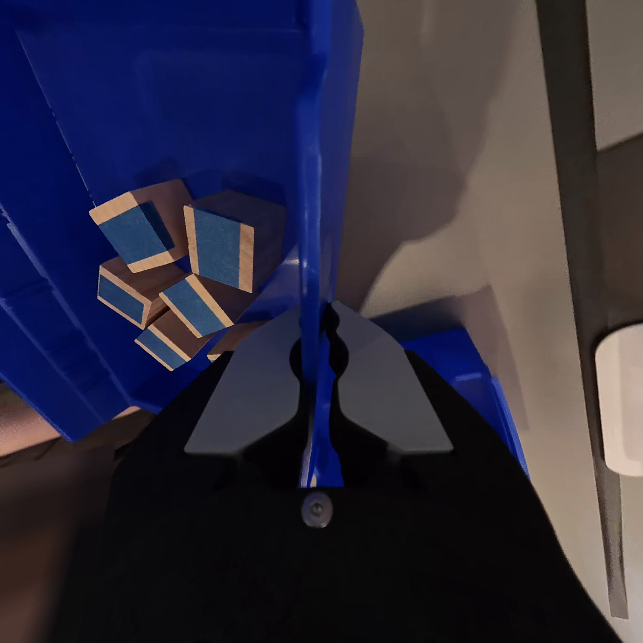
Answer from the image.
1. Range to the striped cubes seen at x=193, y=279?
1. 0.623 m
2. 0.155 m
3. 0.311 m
2
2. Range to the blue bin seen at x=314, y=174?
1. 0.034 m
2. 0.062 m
2
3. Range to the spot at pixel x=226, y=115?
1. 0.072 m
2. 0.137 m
2
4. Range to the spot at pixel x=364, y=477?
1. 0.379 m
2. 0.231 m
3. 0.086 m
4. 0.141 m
2
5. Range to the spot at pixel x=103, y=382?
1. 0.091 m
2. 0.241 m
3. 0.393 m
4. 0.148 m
2
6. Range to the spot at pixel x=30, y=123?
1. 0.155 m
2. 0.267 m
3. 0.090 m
1
